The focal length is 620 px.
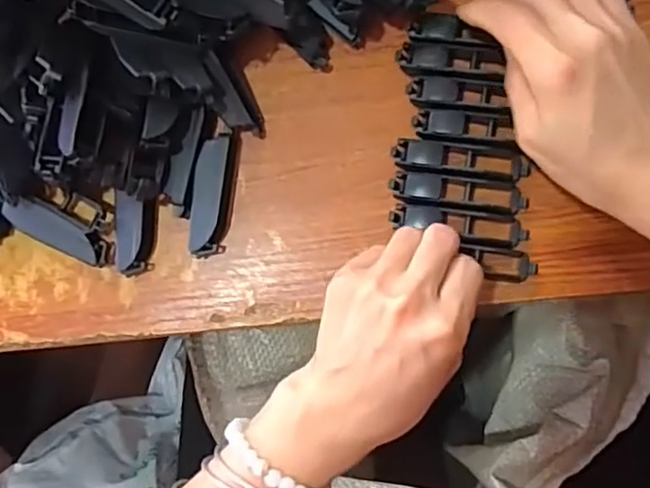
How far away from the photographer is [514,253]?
0.35 metres

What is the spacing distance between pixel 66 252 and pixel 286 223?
0.430ft

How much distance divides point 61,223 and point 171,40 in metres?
0.12

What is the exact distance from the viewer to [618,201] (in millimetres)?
289

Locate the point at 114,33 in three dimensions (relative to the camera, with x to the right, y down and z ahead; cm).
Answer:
(-11.2, -11.2, 33.4)

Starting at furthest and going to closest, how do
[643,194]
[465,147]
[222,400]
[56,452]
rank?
1. [56,452]
2. [222,400]
3. [465,147]
4. [643,194]

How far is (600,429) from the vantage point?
44.4cm

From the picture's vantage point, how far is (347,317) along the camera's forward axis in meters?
0.29

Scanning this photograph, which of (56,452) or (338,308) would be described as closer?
(338,308)

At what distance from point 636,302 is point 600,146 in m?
0.26

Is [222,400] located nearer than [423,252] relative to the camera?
No

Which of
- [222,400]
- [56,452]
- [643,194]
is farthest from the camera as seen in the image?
[56,452]

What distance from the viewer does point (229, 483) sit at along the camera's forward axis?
30.5 centimetres

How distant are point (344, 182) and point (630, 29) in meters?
0.17

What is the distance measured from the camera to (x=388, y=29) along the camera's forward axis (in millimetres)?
373

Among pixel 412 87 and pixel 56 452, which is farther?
pixel 56 452

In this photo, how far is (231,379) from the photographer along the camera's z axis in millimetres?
475

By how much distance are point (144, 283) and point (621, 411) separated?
341 millimetres

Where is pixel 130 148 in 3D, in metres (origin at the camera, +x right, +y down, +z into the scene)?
(-0.107, -0.053, 0.345)

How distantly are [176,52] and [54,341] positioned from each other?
0.18 meters

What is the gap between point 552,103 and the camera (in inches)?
11.26

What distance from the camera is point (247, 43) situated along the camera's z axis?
37.7 cm

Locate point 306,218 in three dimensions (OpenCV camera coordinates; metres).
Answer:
(-0.011, -0.015, 0.371)
